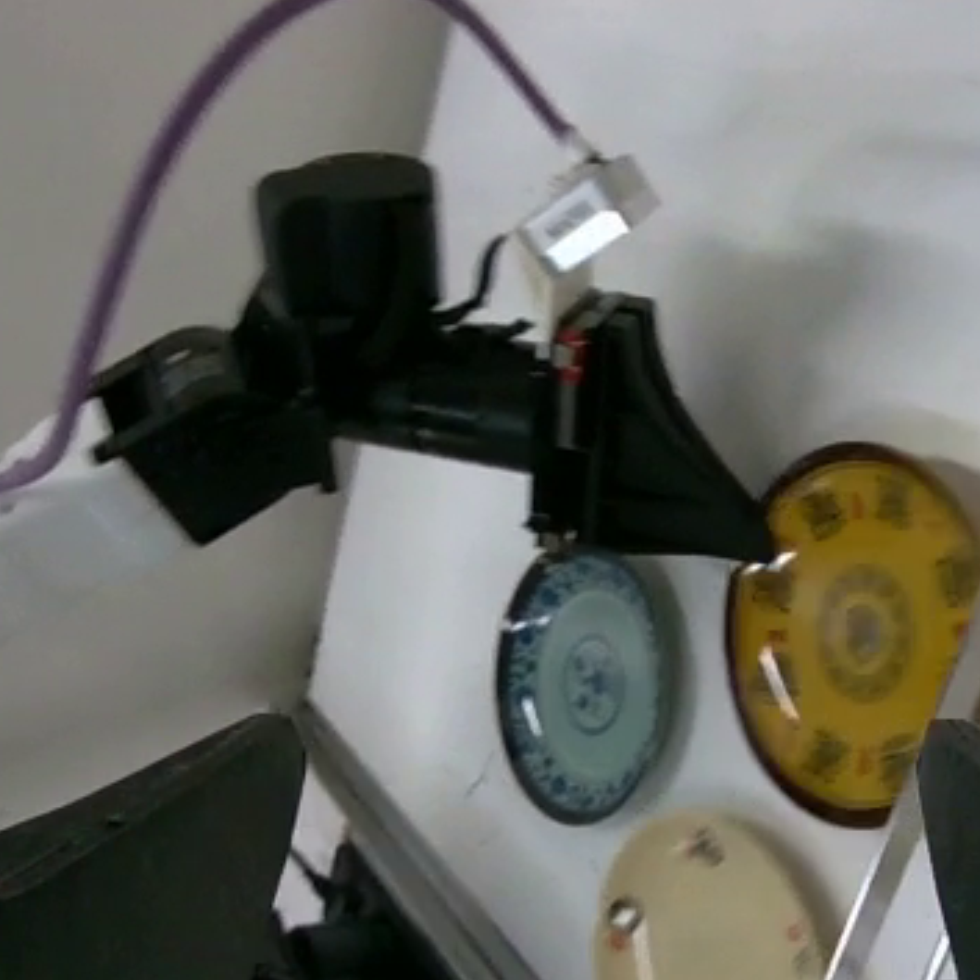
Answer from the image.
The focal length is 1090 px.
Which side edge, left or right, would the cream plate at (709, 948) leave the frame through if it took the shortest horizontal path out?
Right.

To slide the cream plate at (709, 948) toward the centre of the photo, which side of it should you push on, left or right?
Right.

